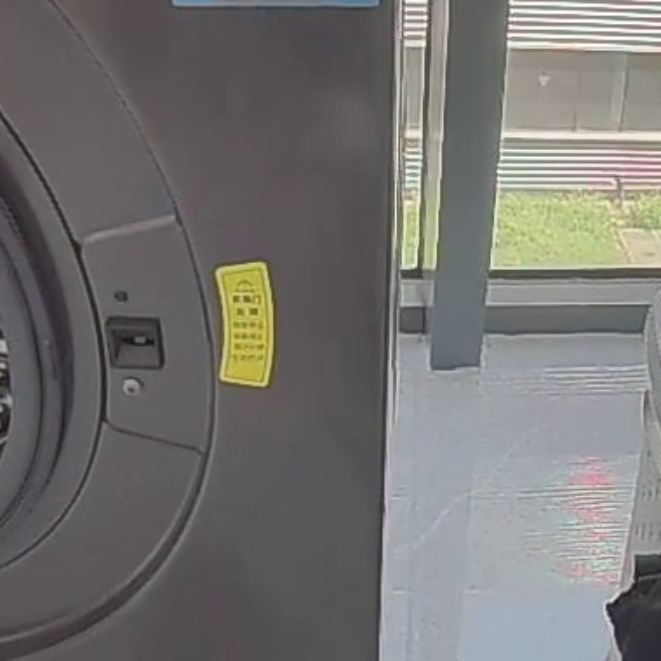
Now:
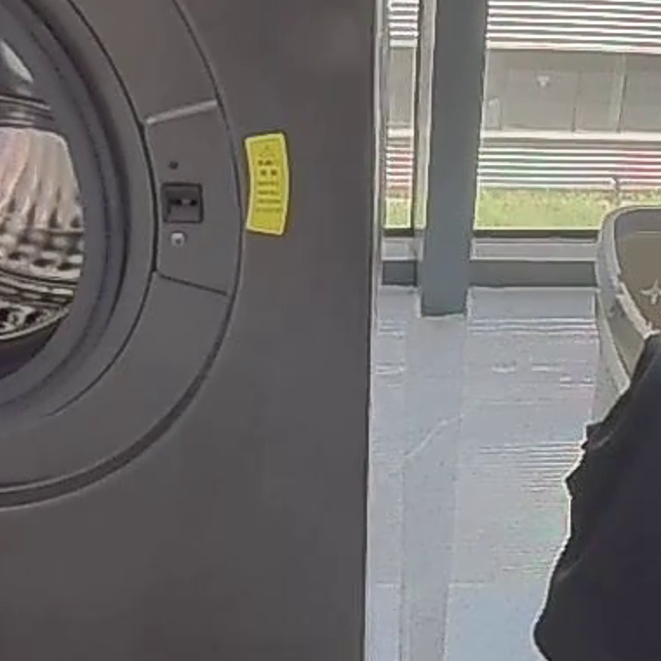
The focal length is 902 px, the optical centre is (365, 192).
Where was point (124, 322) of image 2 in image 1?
[73, 472]
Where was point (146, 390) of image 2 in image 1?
[103, 552]
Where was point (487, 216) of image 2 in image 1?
[500, 244]
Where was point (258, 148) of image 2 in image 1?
[231, 281]
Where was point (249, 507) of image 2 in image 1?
out of view
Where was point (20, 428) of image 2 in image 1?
out of view
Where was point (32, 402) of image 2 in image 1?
out of view
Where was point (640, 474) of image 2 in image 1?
out of view
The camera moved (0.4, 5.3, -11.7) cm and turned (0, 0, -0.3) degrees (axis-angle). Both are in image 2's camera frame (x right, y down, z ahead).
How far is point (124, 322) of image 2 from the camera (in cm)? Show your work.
In image 1: (73, 472)
Lens distortion: too large to triangulate
Estimated depth: about 50.3 cm
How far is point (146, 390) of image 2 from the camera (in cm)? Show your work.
In image 1: (103, 552)
Lens distortion: too large to triangulate
Estimated depth: about 52.2 cm
